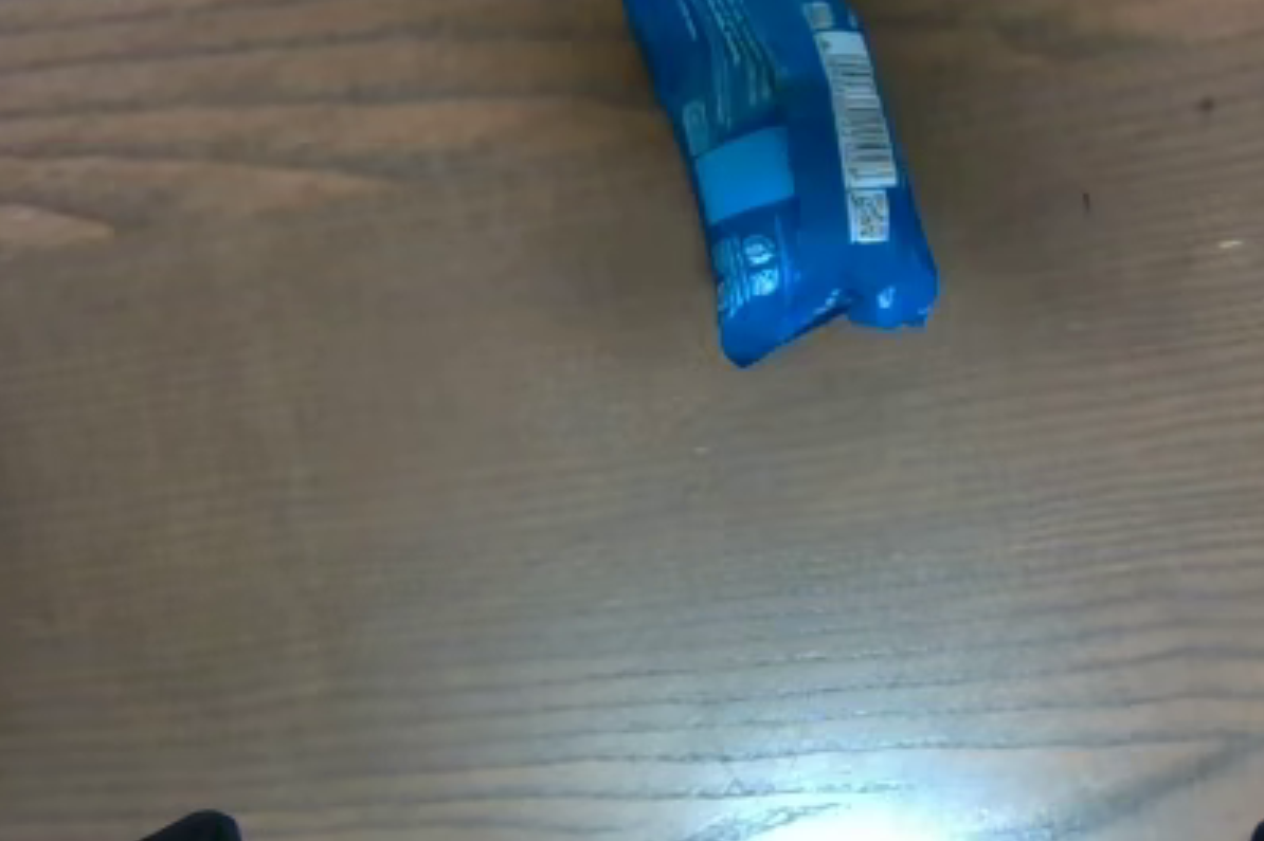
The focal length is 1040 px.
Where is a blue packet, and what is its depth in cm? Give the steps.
Location: (747, 33)
Endpoints: (687, 155), (880, 100)
Span in pixels = √((880 - 687)² + (155 - 100)²) = 201 px
Real span ≈ 4.6 cm
Distance from the camera = focal length · real span / span in pixels = 1040 · 4.6 / 201 = 23.8 cm
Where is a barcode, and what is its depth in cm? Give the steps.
Location: (846, 65)
Endpoints: (842, 32), (874, 187)
Span in pixels = √((874 - 842)² + (187 - 32)²) = 158 px
Real span ≈ 3.6 cm
Distance from the camera = focal length · real span / span in pixels = 1040 · 3.6 / 158 = 23.7 cm
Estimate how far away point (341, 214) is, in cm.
27.2
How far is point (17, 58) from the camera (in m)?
0.274
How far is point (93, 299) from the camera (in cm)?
27.7
